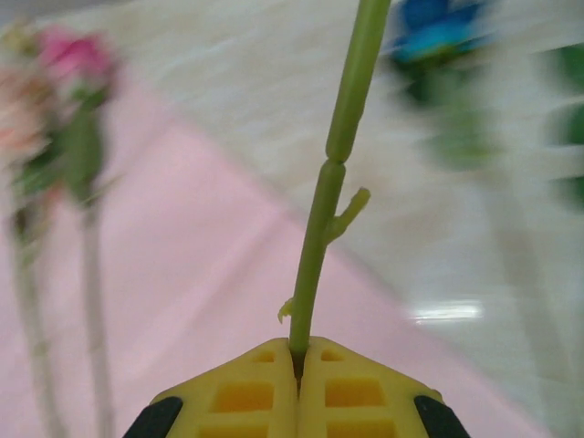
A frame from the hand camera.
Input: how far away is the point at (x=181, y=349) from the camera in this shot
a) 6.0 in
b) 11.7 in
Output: b)
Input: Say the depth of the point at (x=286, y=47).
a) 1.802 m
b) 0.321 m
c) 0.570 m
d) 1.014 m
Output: b)
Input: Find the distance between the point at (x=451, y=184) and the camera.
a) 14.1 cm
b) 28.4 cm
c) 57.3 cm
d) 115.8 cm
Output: b)
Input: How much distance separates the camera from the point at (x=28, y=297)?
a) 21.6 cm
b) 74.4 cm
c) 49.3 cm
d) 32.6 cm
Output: d)
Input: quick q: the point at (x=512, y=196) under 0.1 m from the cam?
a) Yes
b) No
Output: b)
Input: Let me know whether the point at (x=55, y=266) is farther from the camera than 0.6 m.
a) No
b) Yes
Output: a)
